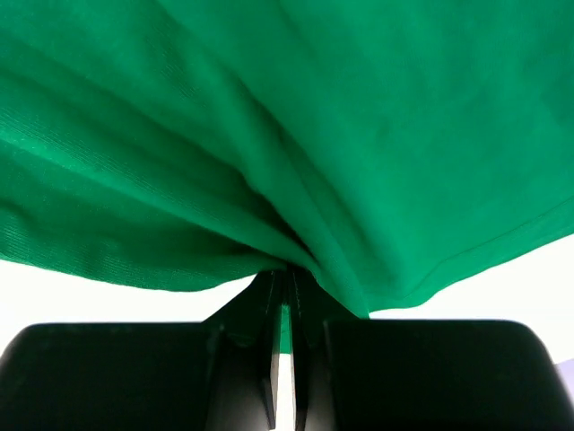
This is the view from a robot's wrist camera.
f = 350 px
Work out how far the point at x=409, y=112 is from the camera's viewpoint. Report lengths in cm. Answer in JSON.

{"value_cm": 11.0}

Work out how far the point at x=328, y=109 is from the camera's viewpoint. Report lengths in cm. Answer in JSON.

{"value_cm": 10.5}

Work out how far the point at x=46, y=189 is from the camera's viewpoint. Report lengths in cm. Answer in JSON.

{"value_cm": 12.1}

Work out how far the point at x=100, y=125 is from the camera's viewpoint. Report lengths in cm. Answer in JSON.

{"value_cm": 10.5}

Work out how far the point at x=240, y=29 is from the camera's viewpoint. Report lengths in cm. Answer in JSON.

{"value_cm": 8.9}

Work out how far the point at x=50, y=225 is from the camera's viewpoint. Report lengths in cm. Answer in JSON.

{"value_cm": 12.7}

